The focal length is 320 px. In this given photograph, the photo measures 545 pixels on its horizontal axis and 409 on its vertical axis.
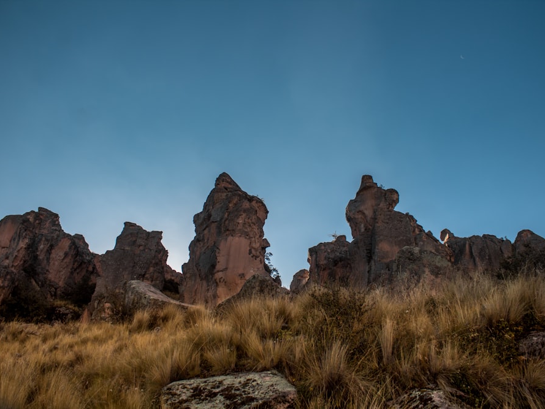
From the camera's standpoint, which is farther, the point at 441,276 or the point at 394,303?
the point at 441,276

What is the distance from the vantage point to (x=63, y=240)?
38.5m

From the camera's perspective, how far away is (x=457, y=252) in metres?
38.9

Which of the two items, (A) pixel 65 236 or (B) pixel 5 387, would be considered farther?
(A) pixel 65 236

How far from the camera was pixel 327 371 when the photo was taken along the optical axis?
360 cm

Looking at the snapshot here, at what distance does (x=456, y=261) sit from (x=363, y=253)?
13.9 meters

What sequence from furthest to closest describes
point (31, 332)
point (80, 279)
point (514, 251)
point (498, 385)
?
point (80, 279) → point (514, 251) → point (31, 332) → point (498, 385)

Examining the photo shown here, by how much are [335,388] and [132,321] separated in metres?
9.43

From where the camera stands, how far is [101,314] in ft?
42.3

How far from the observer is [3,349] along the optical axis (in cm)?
798

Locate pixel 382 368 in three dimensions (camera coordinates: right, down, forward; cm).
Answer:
(135, 202, 383)

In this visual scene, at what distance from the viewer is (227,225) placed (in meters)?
29.3

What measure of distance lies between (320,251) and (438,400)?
33994 mm

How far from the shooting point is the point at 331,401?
337 centimetres

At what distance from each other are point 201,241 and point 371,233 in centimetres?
1774

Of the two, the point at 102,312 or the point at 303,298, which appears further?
the point at 102,312

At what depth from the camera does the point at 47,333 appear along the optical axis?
10392 millimetres

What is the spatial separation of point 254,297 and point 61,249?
1490 inches

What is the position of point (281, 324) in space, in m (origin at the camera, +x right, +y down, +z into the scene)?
(0.16, 2.21, 5.85)

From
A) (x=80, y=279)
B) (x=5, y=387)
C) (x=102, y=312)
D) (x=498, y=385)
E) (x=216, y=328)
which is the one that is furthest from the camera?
(x=80, y=279)

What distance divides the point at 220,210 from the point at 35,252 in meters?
22.1

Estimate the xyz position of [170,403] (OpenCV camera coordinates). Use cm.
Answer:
(-114, 224, 363)

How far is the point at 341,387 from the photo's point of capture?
11.6ft
